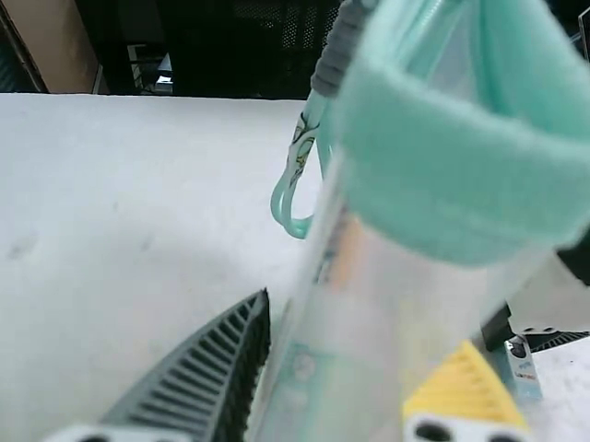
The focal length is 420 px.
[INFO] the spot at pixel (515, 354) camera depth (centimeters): 25.0
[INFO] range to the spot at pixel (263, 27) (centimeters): 53.6
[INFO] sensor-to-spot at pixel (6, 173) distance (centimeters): 33.2
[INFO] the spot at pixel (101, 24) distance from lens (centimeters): 132.6
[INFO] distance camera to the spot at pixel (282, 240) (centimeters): 31.1
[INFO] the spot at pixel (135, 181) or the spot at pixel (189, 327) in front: spot at pixel (189, 327)
